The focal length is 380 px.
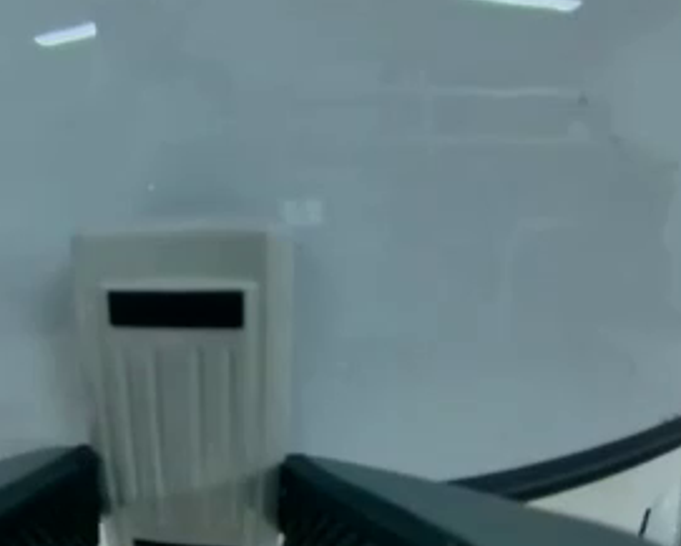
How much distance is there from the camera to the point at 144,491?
83mm

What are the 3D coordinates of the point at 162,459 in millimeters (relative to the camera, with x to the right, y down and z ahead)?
(-41, 48, 83)

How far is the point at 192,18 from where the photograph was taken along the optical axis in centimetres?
10.9

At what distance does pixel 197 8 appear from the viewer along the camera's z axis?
0.356 ft

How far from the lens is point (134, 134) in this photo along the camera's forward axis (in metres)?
0.11

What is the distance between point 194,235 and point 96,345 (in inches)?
1.41

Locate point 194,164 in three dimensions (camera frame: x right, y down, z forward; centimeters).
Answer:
(-4.7, -3.7, 11.8)

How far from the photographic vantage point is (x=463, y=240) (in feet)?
0.47

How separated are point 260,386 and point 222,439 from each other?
1.7 centimetres

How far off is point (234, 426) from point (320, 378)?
60 mm

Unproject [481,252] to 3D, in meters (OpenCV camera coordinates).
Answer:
(0.052, -0.007, 0.147)

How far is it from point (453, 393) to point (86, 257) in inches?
5.51

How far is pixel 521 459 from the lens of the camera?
0.16 m

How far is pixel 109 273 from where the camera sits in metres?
0.08

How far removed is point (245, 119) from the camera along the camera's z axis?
11.9 centimetres

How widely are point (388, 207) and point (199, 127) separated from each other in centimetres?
7.0

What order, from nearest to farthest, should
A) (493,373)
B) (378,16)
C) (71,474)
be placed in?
(71,474) < (378,16) < (493,373)

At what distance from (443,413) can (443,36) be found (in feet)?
0.45

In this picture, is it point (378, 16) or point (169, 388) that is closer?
point (169, 388)

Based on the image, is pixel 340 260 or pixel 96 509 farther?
pixel 340 260

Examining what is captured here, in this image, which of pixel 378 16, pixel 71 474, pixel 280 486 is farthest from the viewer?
pixel 378 16

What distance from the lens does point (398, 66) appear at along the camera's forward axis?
125 millimetres

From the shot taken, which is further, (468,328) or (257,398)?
(468,328)
